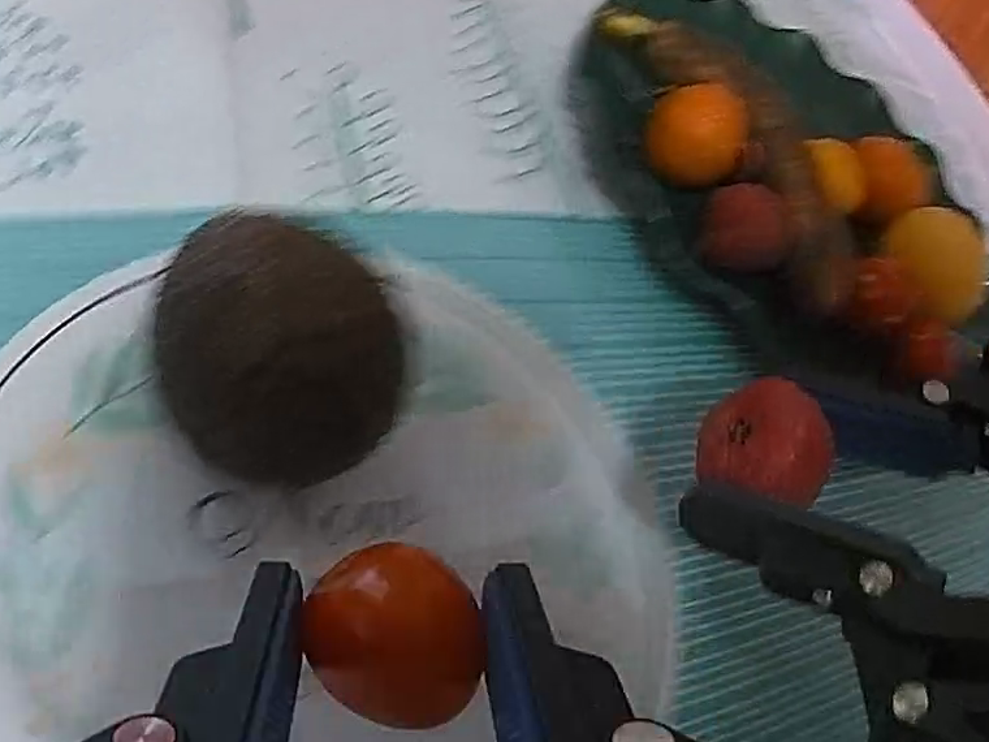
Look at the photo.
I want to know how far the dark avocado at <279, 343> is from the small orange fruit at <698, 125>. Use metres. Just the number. 0.194
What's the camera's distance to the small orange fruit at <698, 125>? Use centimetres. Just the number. 26.5
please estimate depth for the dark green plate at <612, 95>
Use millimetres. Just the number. 276
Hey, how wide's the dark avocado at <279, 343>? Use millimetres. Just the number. 53
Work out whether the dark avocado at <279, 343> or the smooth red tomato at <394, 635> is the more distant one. dark avocado
